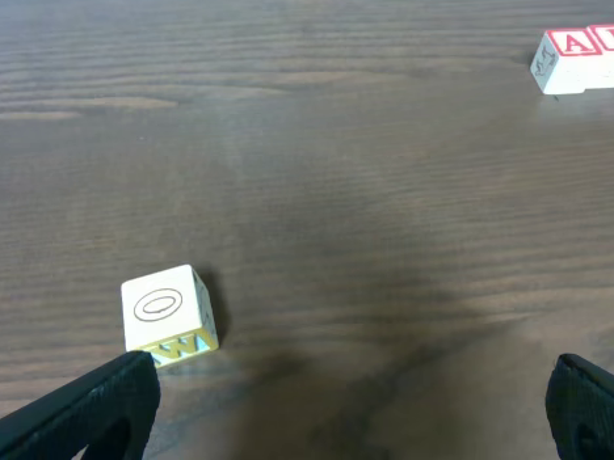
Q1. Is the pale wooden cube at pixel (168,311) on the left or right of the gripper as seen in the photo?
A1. left

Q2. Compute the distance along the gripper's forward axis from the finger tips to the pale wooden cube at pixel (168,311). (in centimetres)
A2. about 6.7 centimetres

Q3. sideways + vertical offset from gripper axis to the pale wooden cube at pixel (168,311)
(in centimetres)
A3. left 7.2 centimetres and down 3.4 centimetres

